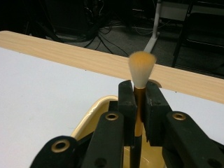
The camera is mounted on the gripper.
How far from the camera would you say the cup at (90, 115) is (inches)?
Maybe 5.5 in.
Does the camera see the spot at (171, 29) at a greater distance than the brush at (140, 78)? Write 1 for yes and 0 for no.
1
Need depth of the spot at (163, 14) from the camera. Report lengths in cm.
The camera is 141.6 cm from the spot at (163, 14).
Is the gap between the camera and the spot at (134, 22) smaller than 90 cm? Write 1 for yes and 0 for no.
0
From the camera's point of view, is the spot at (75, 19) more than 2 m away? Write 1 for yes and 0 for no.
0
